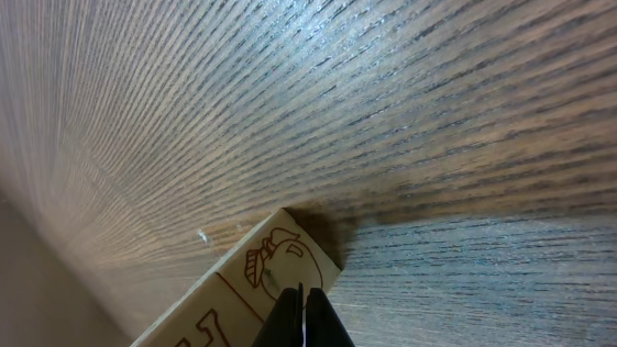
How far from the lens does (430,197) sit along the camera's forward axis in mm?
81

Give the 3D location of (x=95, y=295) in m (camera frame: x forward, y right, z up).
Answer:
(0.624, -0.379, -0.218)

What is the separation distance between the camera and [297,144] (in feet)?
0.320

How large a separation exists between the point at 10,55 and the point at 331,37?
217 millimetres

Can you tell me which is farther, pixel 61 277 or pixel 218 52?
pixel 61 277

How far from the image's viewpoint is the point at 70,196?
30.1cm

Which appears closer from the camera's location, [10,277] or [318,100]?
[318,100]

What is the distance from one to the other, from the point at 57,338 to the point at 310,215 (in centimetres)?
75.9

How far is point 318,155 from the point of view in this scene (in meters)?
0.095

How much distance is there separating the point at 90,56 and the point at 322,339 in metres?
0.141

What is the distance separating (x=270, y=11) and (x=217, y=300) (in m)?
0.070

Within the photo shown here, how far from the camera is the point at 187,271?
0.732 ft

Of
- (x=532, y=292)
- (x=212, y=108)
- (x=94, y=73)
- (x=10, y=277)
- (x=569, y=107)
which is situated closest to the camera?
(x=569, y=107)

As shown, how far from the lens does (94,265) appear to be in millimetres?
438

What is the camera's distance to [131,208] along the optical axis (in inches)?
8.61

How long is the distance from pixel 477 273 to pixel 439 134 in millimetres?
38

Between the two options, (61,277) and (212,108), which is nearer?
(212,108)

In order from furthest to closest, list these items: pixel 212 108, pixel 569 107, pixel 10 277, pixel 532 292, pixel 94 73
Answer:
pixel 10 277, pixel 94 73, pixel 212 108, pixel 532 292, pixel 569 107

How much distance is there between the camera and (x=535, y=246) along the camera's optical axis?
7.3 cm

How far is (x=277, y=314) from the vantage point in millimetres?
75

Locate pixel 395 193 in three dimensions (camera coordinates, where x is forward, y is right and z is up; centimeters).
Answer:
(8.7, 2.1, -0.5)

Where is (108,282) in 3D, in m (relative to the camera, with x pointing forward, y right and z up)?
(0.450, -0.256, -0.140)

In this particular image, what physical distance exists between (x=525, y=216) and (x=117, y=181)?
0.206 metres
